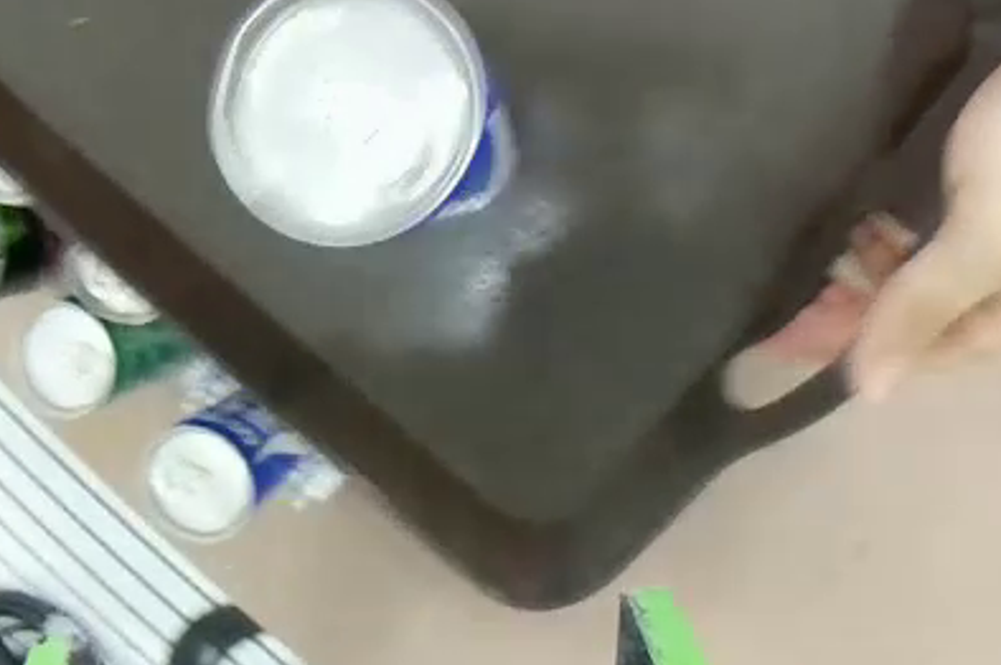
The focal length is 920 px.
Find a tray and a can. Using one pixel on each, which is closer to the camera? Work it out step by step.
Tray: at (738, 1), depth ≈ 30.8 cm
Can: at (222, 463), depth ≈ 37.6 cm
Compare the depths: 30.8 < 37.6
Answer: tray
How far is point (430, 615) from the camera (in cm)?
52.8
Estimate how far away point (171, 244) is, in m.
0.36
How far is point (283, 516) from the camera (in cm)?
52.9
